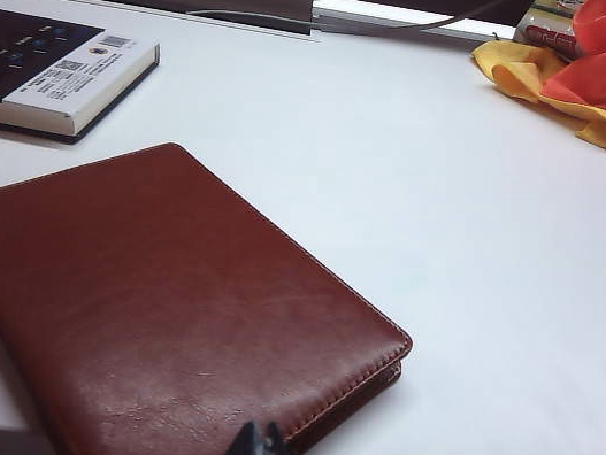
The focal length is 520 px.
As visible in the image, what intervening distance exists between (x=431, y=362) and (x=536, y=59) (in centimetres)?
52.7

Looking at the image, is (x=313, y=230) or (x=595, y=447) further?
(x=313, y=230)

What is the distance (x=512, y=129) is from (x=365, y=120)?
0.522 feet

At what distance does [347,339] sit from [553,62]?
55.8cm

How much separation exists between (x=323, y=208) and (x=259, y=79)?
225 mm

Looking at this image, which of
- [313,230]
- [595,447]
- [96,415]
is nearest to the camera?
[96,415]

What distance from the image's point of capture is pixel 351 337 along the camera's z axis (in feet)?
0.805

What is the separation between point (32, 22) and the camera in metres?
0.493

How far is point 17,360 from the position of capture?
0.214 meters

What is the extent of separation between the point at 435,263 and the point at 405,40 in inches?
18.92

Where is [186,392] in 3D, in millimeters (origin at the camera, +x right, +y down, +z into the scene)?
(-46, 66, 210)

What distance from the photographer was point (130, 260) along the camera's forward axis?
264mm

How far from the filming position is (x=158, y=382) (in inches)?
8.33

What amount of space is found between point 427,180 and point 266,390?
0.844ft

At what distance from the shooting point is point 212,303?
24.9 cm

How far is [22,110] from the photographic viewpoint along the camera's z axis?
373 millimetres

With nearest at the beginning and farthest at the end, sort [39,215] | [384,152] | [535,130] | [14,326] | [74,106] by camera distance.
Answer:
1. [14,326]
2. [39,215]
3. [74,106]
4. [384,152]
5. [535,130]

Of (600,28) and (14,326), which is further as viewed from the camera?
(600,28)

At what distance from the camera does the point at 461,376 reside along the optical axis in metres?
0.266

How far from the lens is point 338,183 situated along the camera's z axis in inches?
15.60

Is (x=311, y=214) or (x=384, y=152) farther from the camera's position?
(x=384, y=152)

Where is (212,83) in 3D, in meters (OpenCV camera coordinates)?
(-0.088, -0.140, 0.507)

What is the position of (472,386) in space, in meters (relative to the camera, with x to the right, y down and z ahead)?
(0.084, 0.079, 0.262)
